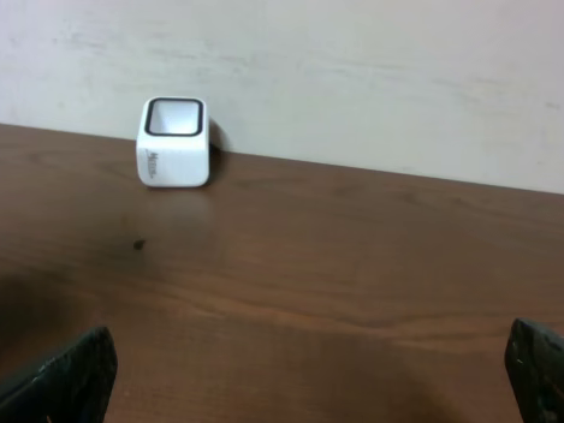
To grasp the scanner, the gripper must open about 3.4 inches.
